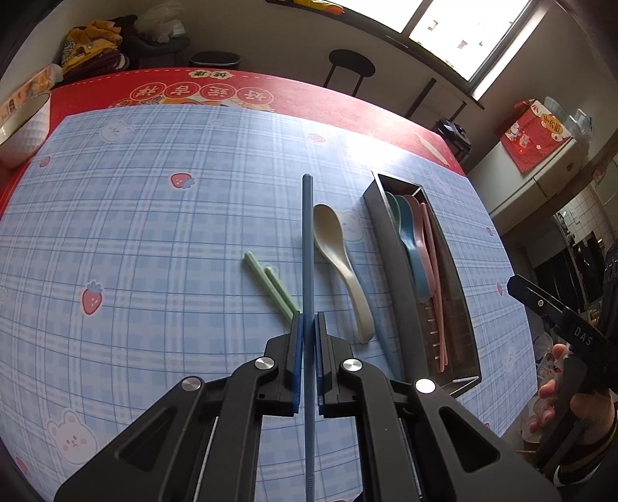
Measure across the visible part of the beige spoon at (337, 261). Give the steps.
Actual size ~ 14.7 cm
Opposite edges: (317, 204), (366, 342)
Size in the image = sqrt((366 - 317)**2 + (342 - 204)**2) = 146 px
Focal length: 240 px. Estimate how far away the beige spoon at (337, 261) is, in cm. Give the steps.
Depth = focal length * actual size / size in the image = 240 * 14.7 / 146 = 24.2 cm
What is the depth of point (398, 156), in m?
0.42
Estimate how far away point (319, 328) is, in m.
0.10
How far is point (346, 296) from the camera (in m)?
0.23
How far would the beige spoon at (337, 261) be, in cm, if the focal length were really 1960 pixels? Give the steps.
Depth = focal length * actual size / size in the image = 1960 * 14.7 / 146 = 197.3 cm
